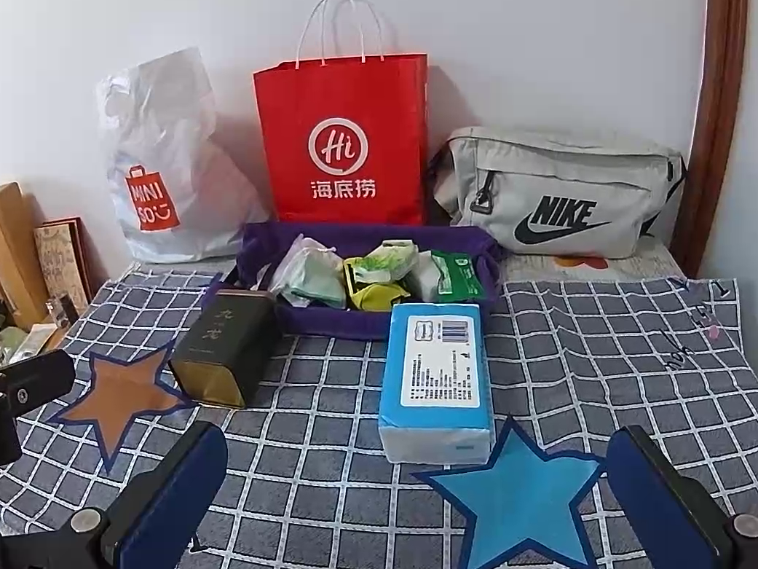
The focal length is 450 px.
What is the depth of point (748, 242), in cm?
57.9
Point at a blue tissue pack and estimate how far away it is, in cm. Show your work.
Location: (435, 392)
Endpoints: (382, 383), (489, 385)
Span in the image = √((489 - 382)² + (385 - 383)²) = 107 px
Real span ≈ 9.1 cm
Distance = focal length · real span / span in the image = 450 · 9.1 / 107 = 38.3 cm
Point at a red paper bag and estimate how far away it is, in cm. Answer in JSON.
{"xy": [345, 125], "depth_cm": 57.7}
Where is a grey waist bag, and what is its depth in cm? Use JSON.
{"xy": [552, 194], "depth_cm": 59.6}
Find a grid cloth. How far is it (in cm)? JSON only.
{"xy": [321, 543], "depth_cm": 30.8}
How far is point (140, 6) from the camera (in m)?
0.554
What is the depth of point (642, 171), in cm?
58.9
